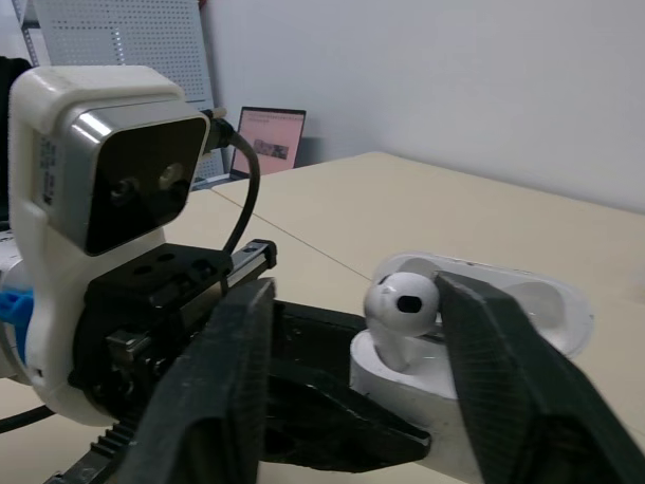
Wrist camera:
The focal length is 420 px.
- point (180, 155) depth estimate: 4.9 inches
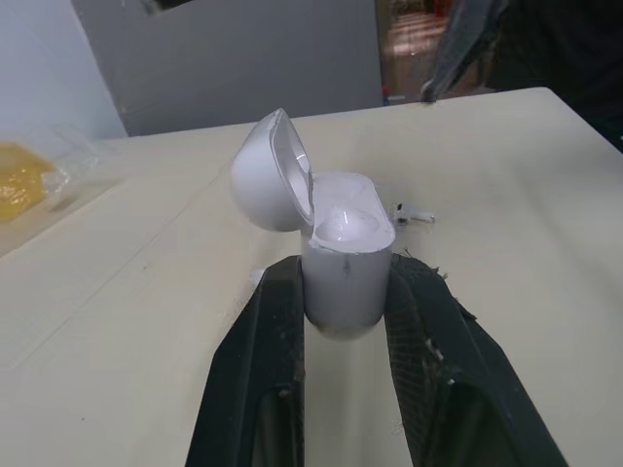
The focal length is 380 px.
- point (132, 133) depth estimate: 32.6 inches
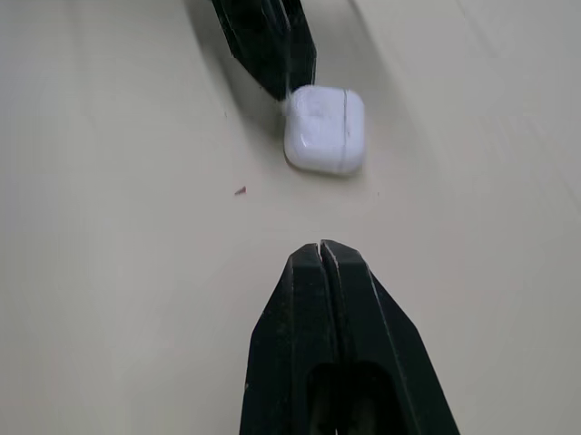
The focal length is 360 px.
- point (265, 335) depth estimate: 2.5 inches
